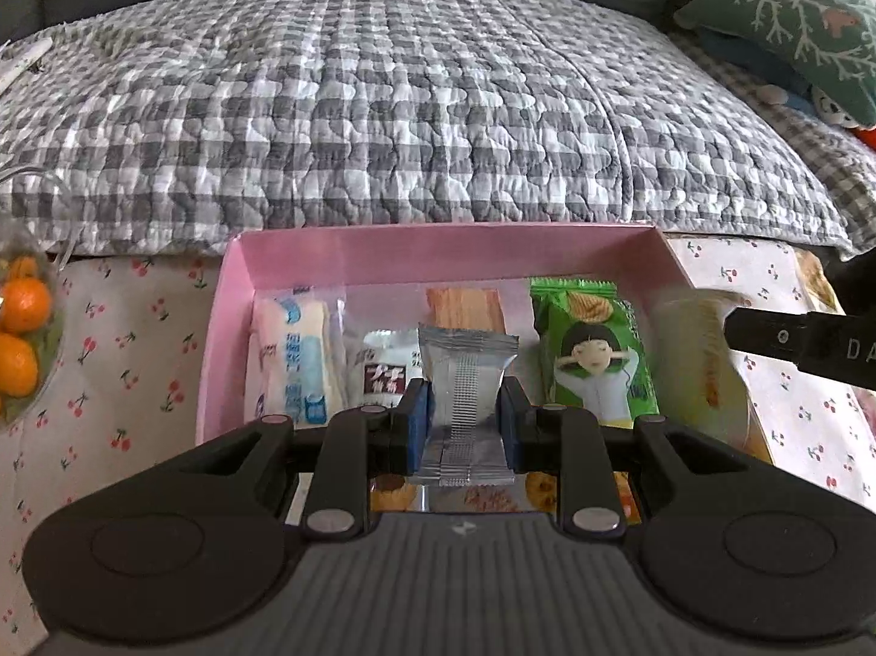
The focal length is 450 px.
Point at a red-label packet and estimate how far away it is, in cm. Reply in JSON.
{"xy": [384, 371], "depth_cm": 18.9}
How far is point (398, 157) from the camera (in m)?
0.25
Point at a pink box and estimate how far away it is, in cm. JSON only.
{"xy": [230, 290], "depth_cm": 19.8}
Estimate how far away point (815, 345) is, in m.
0.09
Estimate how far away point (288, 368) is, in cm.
17.9
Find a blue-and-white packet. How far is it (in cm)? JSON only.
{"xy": [294, 357], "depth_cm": 18.5}
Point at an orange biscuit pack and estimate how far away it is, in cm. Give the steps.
Position in the image: (462, 306)
Edges: (428, 307), (502, 310)
Size in the image = √((502 − 428)² + (310 − 307)²) = 74 px
Real size ≈ 3.7 cm
Depth = focal length × real size / size in the image = 450 × 3.7 / 74 = 22.5 cm
